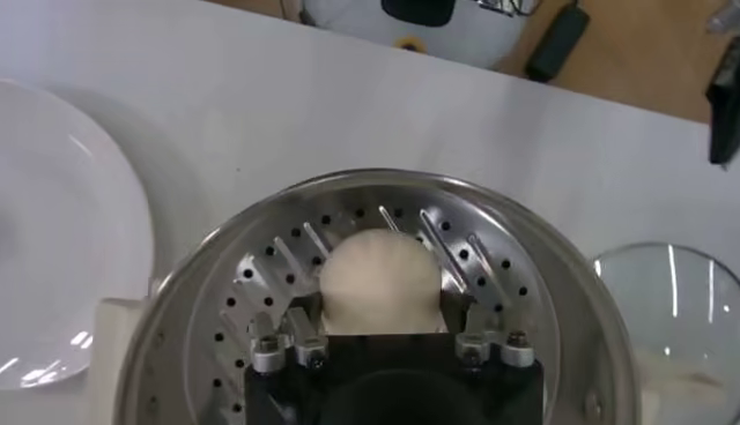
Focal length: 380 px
What distance is the smooth domed baozi at pixel (380, 276) from the camera at?
23.5 cm

depth of the point at (204, 403)
27.9 cm

The point at (16, 224) — depth?
39.8 cm

Checking: how far is the point at (357, 352) from my camera right now?
15.3 cm

the depth at the point at (663, 402)?
45.7 cm

What distance separates the point at (646, 247) from the camera?
43.7 cm

